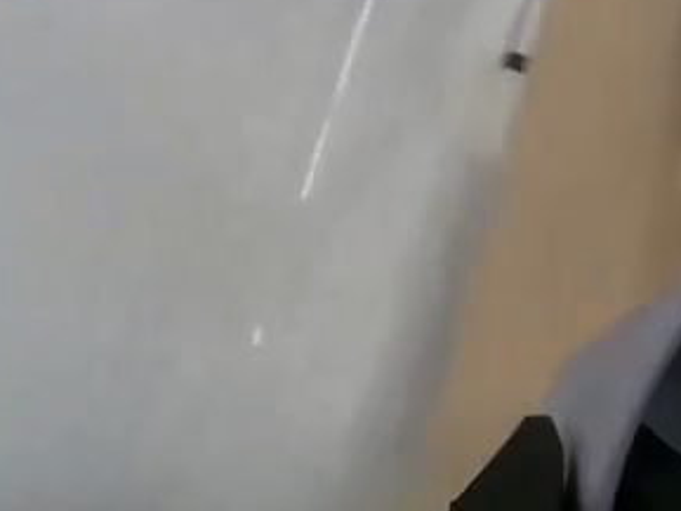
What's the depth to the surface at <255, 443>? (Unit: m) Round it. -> 0.43 m
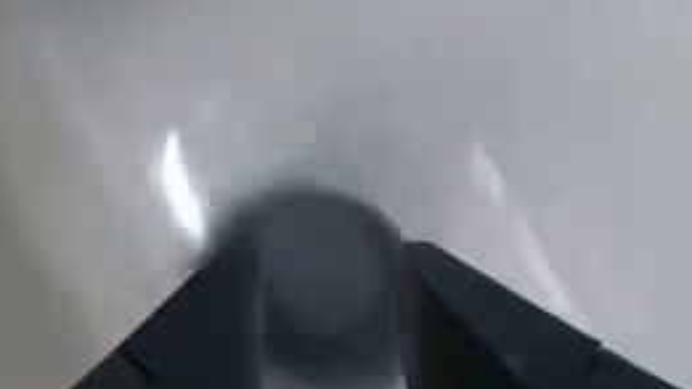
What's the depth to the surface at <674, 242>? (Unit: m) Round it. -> 0.40 m
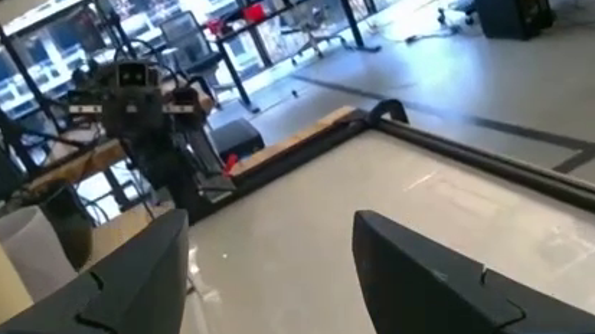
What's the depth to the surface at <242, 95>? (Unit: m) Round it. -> 4.78 m
